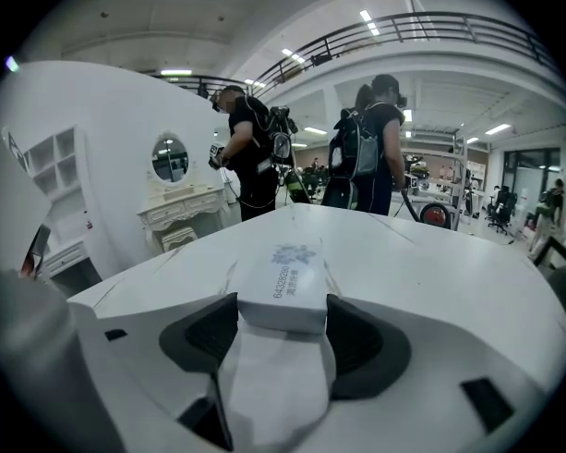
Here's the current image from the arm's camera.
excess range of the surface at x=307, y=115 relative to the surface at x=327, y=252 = 326.0 cm
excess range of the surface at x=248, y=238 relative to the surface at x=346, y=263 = 9.3 cm
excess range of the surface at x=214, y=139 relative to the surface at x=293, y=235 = 139.3 cm
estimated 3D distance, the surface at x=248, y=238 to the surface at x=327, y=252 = 14.6 cm
